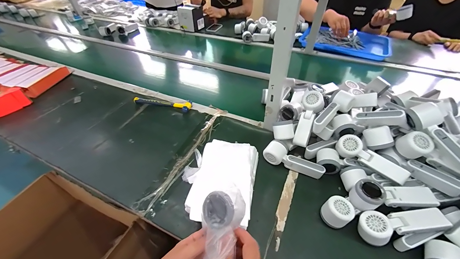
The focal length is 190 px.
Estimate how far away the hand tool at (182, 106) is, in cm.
78.9
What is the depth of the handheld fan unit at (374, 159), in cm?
51.2
